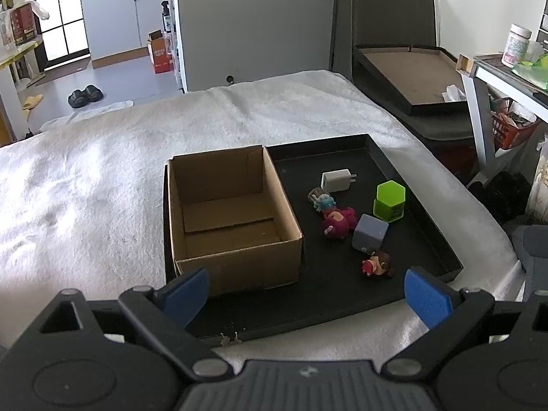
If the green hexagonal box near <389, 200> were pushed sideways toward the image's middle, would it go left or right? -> Left
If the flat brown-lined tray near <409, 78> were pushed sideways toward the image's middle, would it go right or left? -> Left
